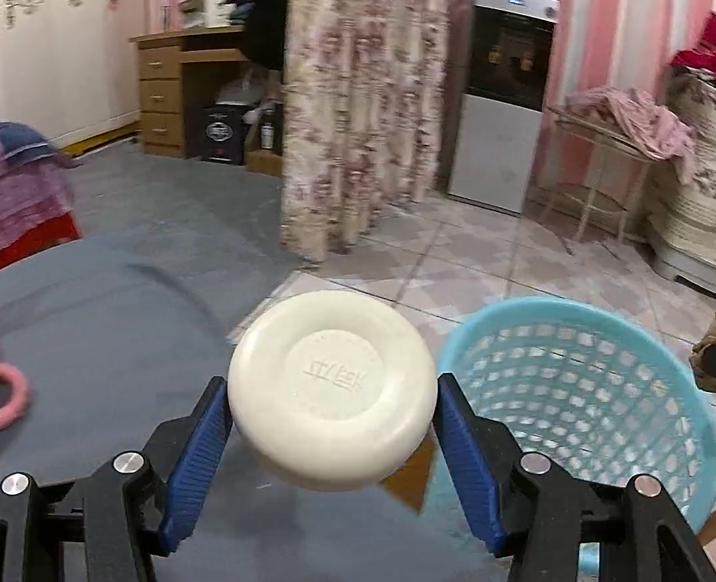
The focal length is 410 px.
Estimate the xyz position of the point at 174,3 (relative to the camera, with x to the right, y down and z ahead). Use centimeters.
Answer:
(-115.6, -186.7, 196.7)

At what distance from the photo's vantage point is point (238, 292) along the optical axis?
3.754 feet

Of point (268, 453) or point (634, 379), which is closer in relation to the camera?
point (268, 453)

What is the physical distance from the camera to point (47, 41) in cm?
159.4

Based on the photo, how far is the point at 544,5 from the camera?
1.23 metres

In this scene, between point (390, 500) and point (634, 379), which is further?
point (634, 379)

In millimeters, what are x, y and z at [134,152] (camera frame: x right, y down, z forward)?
(-1391, -868, 2179)

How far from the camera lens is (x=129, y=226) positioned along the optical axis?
1424 mm

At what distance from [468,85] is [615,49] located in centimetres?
82.8

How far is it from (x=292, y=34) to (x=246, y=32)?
79.5 cm

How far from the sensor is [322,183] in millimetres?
1069

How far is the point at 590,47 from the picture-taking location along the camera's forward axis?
146.6 cm

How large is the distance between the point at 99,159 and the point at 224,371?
2.53m

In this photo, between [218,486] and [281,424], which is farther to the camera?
[218,486]

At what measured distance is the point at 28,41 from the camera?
146.5 centimetres

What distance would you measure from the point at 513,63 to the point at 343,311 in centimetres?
176.8

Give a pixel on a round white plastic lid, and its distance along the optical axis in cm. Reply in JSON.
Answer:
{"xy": [331, 387], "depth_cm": 10.4}

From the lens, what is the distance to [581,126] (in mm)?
1300
